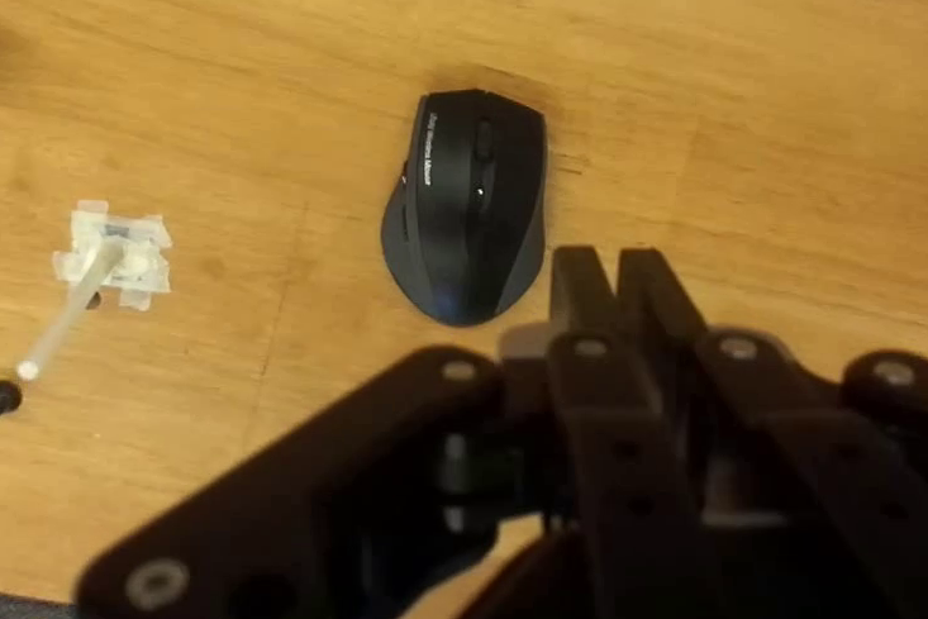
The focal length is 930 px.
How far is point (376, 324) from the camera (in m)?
0.42
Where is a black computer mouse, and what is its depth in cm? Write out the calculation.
Location: (465, 198)
Edges: (460, 327), (467, 90)
Span in pixels = √((467 − 460)² + (327 − 90)²) = 237 px
True span ≈ 10.1 cm
Depth = focal length × true span ÷ span in pixels = 930 × 10.1 ÷ 237 = 39.6 cm
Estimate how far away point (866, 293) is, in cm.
43.6
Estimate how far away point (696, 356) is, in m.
0.13
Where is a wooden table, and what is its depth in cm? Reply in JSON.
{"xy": [890, 51], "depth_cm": 40.9}
